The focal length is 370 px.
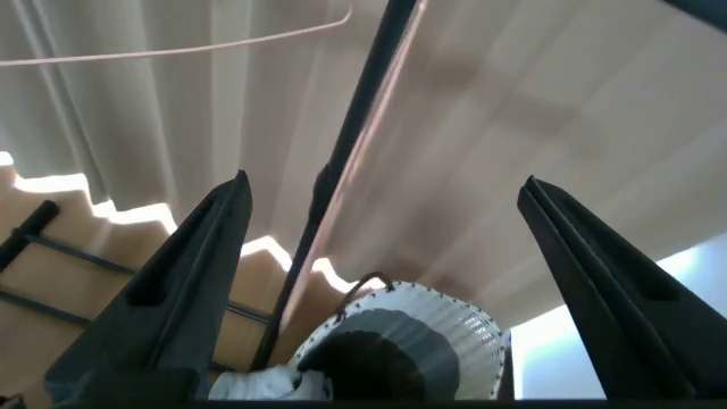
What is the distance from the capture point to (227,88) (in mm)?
739

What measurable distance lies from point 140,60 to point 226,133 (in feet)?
0.726

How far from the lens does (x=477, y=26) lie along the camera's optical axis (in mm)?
599

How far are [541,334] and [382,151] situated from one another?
2.442 ft

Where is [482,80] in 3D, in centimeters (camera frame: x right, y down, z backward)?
(22.2, -23.1, -67.7)

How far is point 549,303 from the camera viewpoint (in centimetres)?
105.7

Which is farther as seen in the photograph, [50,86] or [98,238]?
[98,238]

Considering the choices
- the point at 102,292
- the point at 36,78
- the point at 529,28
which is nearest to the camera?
the point at 529,28

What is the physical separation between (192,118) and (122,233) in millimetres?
495

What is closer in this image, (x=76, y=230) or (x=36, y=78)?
(x=36, y=78)

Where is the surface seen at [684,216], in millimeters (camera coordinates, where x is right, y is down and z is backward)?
(642, 23, -723)

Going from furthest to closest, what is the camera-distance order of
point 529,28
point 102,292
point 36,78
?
point 102,292, point 36,78, point 529,28

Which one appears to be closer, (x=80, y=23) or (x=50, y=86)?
(x=80, y=23)

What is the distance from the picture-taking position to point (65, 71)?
2.387ft

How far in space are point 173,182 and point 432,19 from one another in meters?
0.778

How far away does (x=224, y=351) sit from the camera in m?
0.986

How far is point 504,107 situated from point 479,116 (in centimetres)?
5.0

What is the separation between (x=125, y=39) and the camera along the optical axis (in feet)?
2.180

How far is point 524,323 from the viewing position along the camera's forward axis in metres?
1.164

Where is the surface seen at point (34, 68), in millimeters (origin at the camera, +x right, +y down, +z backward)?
(-667, -278, -739)

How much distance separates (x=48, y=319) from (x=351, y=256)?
0.793 meters

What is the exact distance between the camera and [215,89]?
2.438ft

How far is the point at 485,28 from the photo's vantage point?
1.972ft
